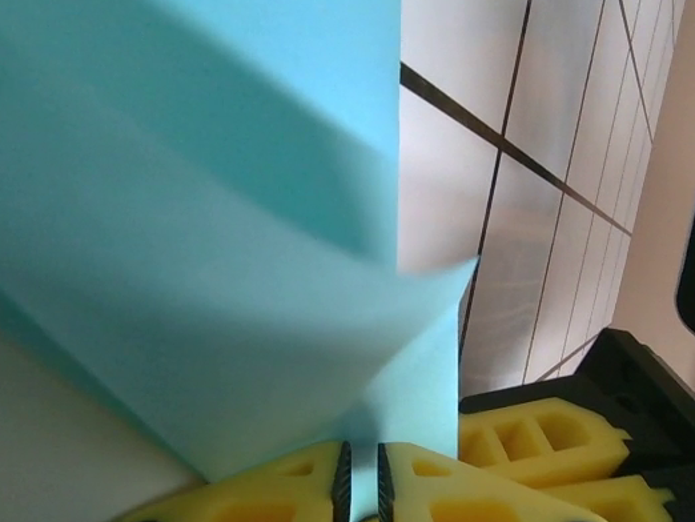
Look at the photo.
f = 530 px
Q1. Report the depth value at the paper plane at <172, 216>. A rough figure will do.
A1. About 6 cm.

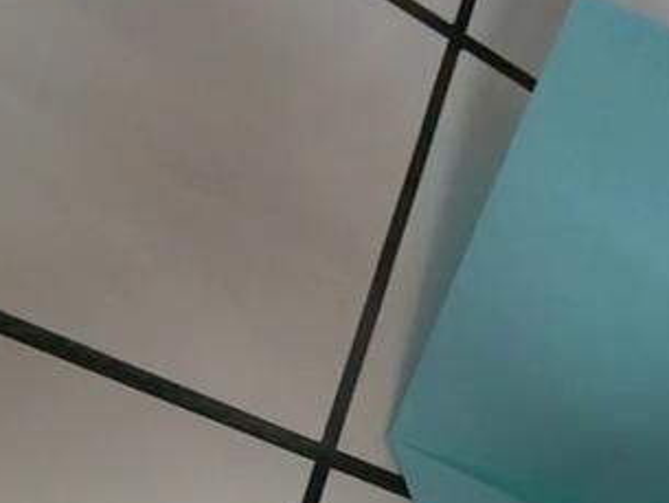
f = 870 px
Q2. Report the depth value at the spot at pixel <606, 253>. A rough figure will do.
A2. About 21 cm.

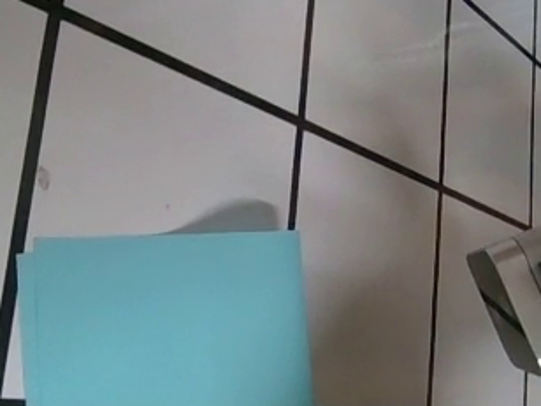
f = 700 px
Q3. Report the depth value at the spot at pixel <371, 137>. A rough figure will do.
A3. About 28 cm.

